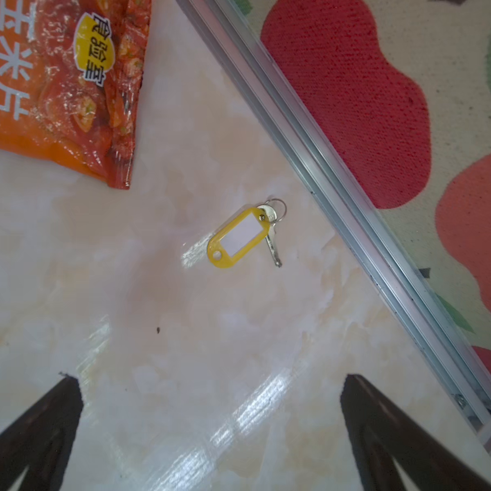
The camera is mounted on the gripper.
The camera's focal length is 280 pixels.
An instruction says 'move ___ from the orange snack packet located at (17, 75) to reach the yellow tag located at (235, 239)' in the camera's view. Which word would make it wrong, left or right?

left

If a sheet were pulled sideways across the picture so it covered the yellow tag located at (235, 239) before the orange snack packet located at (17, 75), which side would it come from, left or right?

right

